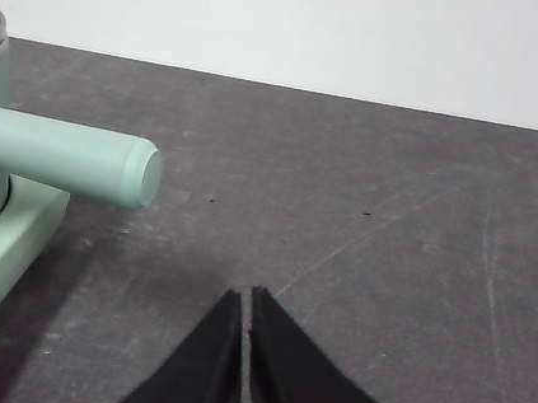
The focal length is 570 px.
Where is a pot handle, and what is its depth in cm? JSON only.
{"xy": [115, 167], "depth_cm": 23.3}
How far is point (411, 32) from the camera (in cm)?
68.4
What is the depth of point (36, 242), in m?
0.31
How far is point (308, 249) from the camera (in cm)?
40.8
